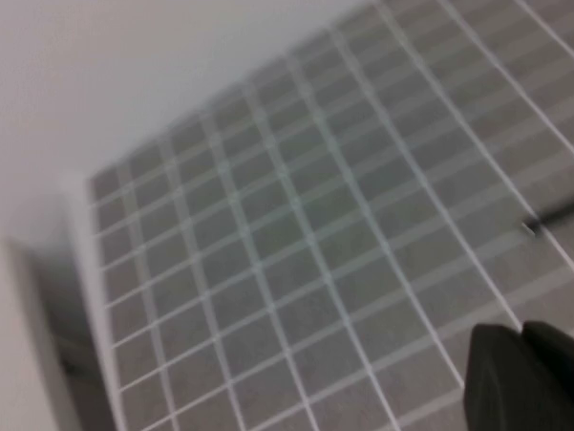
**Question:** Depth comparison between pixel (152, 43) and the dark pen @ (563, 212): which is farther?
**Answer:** pixel (152, 43)

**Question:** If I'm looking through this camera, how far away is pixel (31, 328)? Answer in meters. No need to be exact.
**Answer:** ~0.56 m

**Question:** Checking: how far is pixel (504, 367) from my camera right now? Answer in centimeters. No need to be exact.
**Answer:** ~9 cm

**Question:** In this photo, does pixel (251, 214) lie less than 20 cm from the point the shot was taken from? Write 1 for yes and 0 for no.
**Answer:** 0

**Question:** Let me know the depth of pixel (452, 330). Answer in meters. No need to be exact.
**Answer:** ~0.40 m

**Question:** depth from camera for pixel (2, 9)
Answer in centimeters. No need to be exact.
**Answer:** ~43 cm

